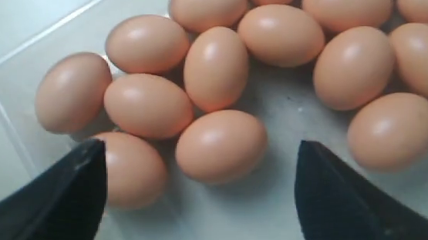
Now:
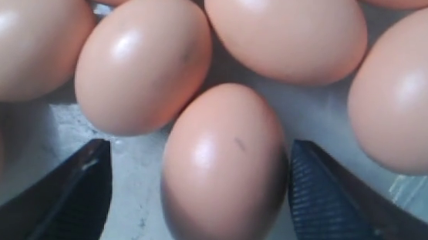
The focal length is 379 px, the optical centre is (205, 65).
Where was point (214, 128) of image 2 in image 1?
[403, 108]
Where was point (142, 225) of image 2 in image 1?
hidden
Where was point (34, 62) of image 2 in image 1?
[302, 54]
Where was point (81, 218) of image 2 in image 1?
on the gripper
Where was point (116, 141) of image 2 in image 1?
[307, 114]
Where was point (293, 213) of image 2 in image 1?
on the gripper
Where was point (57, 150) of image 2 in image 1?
[270, 109]
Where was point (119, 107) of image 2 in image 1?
[351, 86]
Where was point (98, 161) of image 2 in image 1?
on the gripper
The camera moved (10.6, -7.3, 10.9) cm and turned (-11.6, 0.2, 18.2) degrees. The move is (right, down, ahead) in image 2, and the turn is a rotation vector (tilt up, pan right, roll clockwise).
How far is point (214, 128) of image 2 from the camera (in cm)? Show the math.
In image 1: (403, 108)
Lens distortion: small
Corrected for the turn = (403, 108) rotated by (11.6, -0.2, -18.2) degrees = (396, -32)
Shift in x = 396 − 214 = 182 px
Pixels from centre = 396 − 205 = 191 px
Depth = (focal length × move right − pixels from centre × move ahead) ÷ shift = (379 × 10.6 − 191 × 10.9) ÷ 182 = (4017.4 − 2081.9) ÷ 182 = 1935.5 ÷ 182 = 10.6 cm
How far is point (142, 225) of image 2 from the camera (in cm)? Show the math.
In image 1: hidden, so can't triangulate
Depth by eye ≈ 15.3 cm
